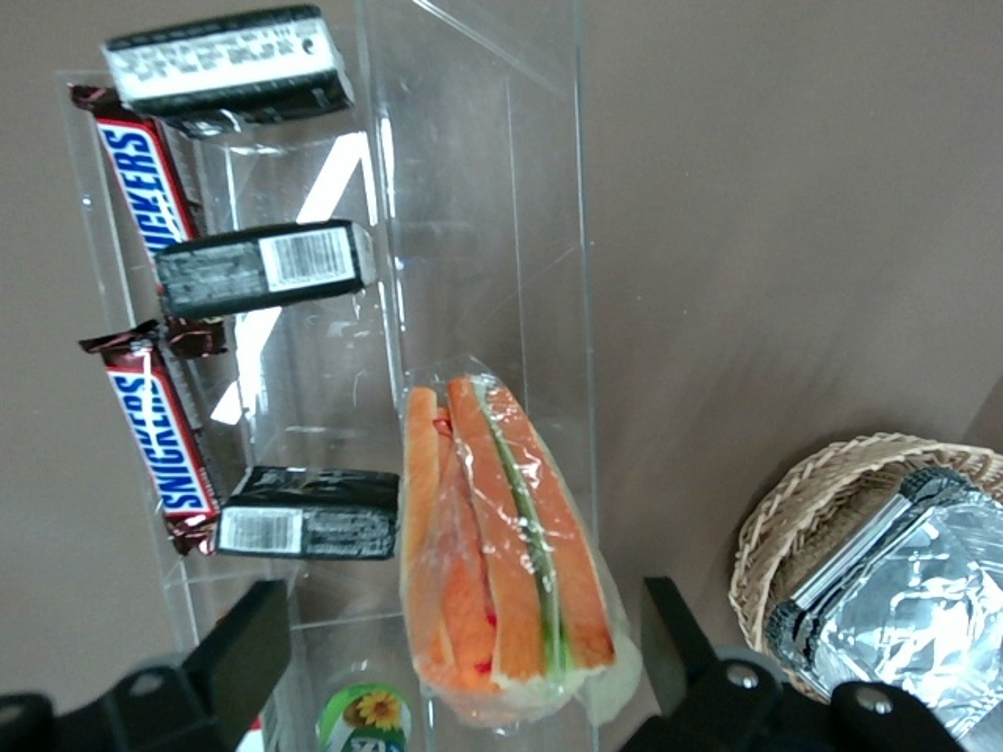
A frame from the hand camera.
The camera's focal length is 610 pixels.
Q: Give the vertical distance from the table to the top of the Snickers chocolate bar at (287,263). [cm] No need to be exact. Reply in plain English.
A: Measured up from the table, the highest point of the Snickers chocolate bar at (287,263) is at 14 centimetres.
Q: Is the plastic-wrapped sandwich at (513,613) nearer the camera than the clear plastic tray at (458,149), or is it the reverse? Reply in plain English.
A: Measured from the camera, the closer of the plastic-wrapped sandwich at (513,613) and the clear plastic tray at (458,149) is the plastic-wrapped sandwich.
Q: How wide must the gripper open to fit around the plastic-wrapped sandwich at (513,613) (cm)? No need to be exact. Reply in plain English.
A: The plastic-wrapped sandwich at (513,613) is roughly 5 centimetres across.
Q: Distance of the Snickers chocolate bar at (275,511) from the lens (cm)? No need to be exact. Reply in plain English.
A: Seen from the camera, the Snickers chocolate bar at (275,511) lies at a depth of 25 centimetres.
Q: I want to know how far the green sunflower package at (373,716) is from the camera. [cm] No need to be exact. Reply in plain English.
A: The estimated depth of the green sunflower package at (373,716) from the camera is 31 centimetres.
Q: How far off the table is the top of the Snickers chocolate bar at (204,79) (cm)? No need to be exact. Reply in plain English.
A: Measured up from the table, the highest point of the Snickers chocolate bar at (204,79) is at 13 centimetres.
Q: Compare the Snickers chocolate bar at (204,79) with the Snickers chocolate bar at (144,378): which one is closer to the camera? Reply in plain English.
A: In the comparison between the Snickers chocolate bar at (204,79) and the Snickers chocolate bar at (144,378), the closer to the camera is the Snickers chocolate bar at (204,79).
